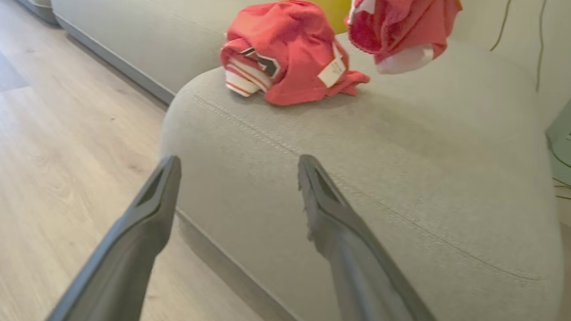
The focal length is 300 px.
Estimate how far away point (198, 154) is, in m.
0.442
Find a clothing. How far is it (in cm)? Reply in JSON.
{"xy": [282, 55], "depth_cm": 36.9}
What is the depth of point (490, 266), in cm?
26.4
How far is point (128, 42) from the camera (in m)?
0.978
